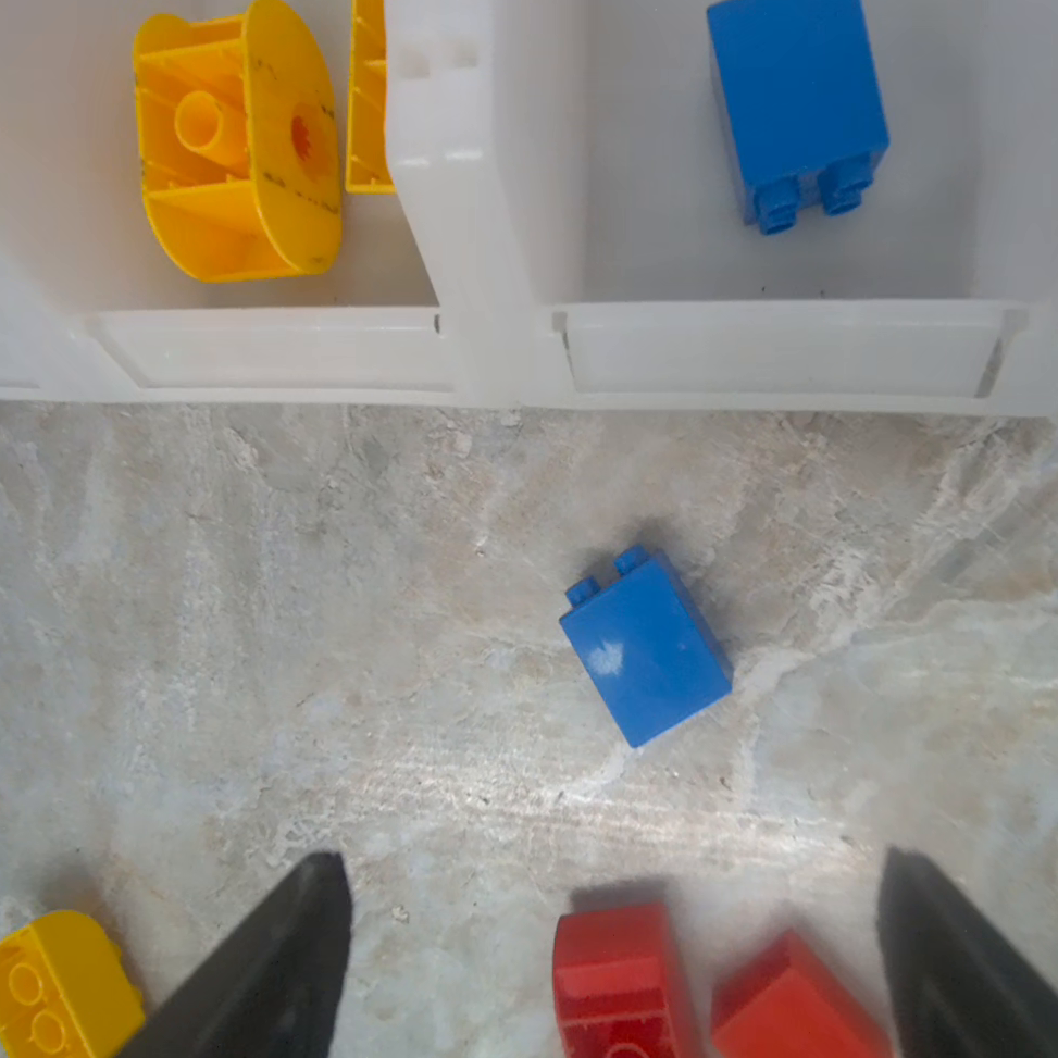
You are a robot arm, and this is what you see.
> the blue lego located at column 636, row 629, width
3.3 cm
